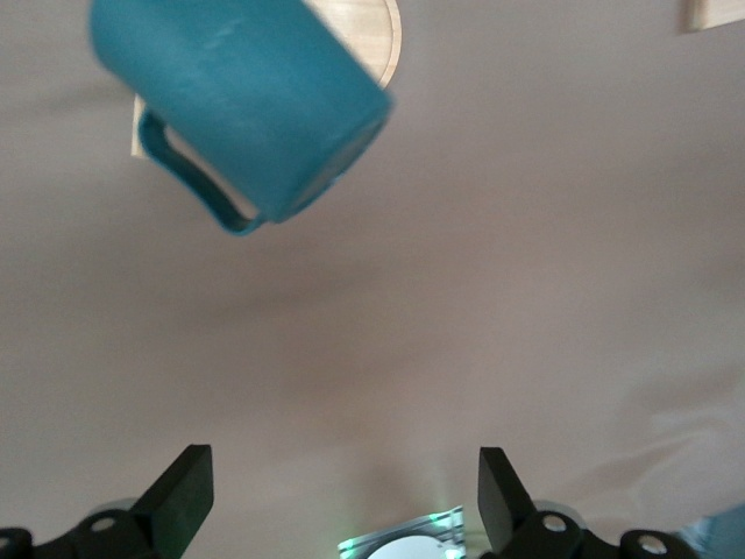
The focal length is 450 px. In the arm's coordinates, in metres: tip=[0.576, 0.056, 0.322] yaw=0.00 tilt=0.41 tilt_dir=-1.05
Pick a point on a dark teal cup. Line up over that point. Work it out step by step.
Dark teal cup: at (249, 78)
Going straight down, the gripper lands at: (294, 212)
Gap right in the picture: about -0.020 m
Gap up in the picture: about 0.125 m
Picture right, in the arm's axes = (cos(yaw), sin(yaw)) = (cos(0.00), sin(0.00)) = (1.000, 0.000)
Picture up, in the arm's axes = (-sin(yaw), cos(yaw)) = (0.000, 1.000)
Move = gap right * picture right + gap up * picture up = -0.020 * (1.000, 0.000) + 0.125 * (0.000, 1.000) = (-0.020, 0.125) m
Target = tip + move = (0.576, 0.056) + (-0.020, 0.125) = (0.556, 0.181) m
Distance to move = sqrt((-0.020)^2 + 0.125^2) = 0.127 m
Already lined up (within 0.02 m)? 0.127 >= 0.02, so no
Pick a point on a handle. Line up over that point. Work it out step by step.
Handle: at (151, 128)
Going straight down, the gripper lands at: (294, 212)
Gap right in the picture: about -0.081 m
Gap up in the picture: about 0.099 m
Picture right, in the arm's axes = (cos(yaw), sin(yaw)) = (cos(0.00), sin(0.00)) = (1.000, 0.000)
Picture up, in the arm's axes = (-sin(yaw), cos(yaw)) = (0.000, 1.000)
Move = gap right * picture right + gap up * picture up = -0.081 * (1.000, 0.000) + 0.099 * (0.000, 1.000) = (-0.081, 0.099) m
Target = tip + move = (0.576, 0.056) + (-0.081, 0.099) = (0.495, 0.155) m
Distance to move = sqrt((-0.081)^2 + 0.099^2) = 0.128 m
Already lined up (within 0.02 m)? 0.128 >= 0.02, so no
